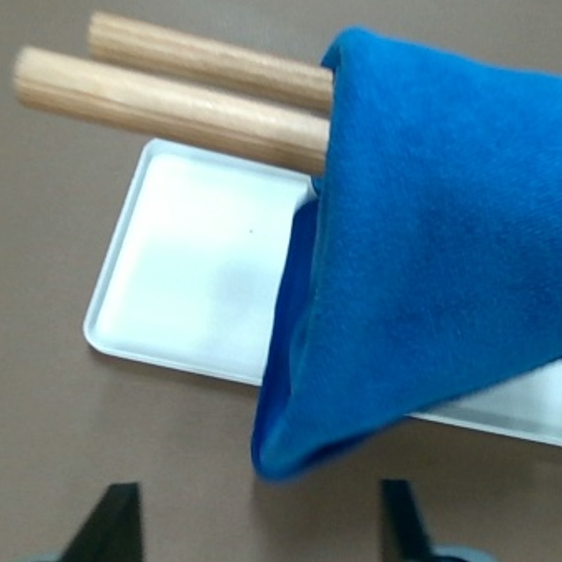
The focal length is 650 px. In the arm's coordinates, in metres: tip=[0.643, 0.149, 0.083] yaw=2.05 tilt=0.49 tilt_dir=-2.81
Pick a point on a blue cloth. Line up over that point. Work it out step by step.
Blue cloth: pixel (504, 223)
Spot straight below the gripper: (257, 520)
Offset right in the image ≈ 0.055 m
Offset up in the image ≈ 0.060 m
Image right, in the arm's axes = (cos(yaw), sin(yaw)) = (cos(2.05), sin(2.05)) = (-0.461, 0.887)
Image up, in the arm's axes = (-sin(yaw), cos(yaw)) = (-0.887, -0.461)
Move = offset right × image right + offset up × image up = 0.055 × (-0.461, 0.887) + 0.060 × (-0.887, -0.461) = (-0.079, 0.021) m
New position = tip + move = (0.643, 0.149) + (-0.079, 0.021) = (0.564, 0.170) m
Distance to move = √((-0.079)² + 0.021²) = 0.082 m
Lined up already (within 0.02 m)? 0.082 ≥ 0.02, so no
